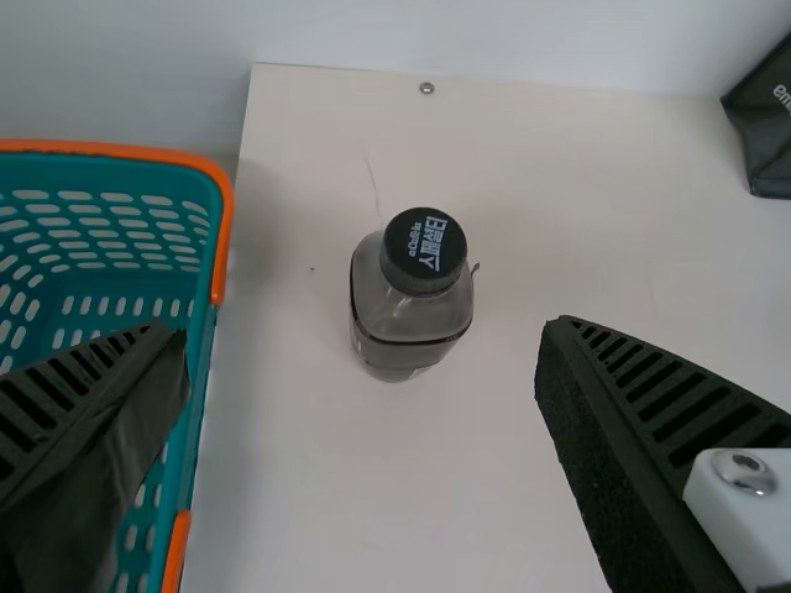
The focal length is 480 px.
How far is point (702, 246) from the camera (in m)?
0.438
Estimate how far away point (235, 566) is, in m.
0.307
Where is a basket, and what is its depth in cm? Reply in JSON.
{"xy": [198, 371], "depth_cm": 30.1}
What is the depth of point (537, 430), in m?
0.360
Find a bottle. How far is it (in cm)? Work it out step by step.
Position in the image: (410, 303)
Endpoints: (349, 292), (473, 292)
Size in the image = 473 - 349 = 124 px
Real size ≈ 6.5 cm
Depth = focal length · real size / size in the image = 480 · 6.5 / 124 = 25.2 cm
